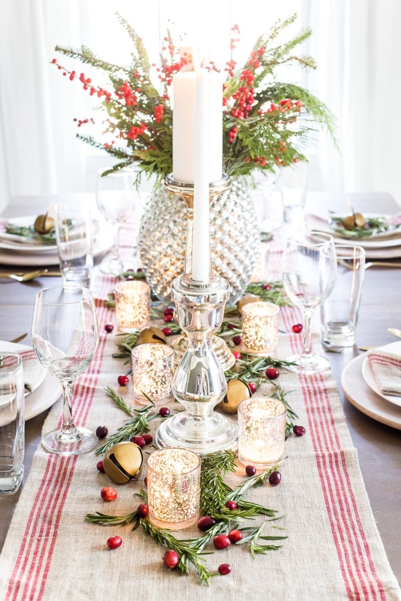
What would the wine glass at (66,354) measure tip to tip? Reply in plain English.
Answer:
The object referred to as the wine glass at (66,354) is roughly 0.2 meters long.
Is the lit votive candle at (173,487) small enough across to fit a 0.087 meters opening?
Answer:
yep
What does the silver candlestick holder at (199,371) measure lengthwise? Reply in plain English.
Answer:
Measured end to end, the silver candlestick holder at (199,371) is approximately 0.2 meters.
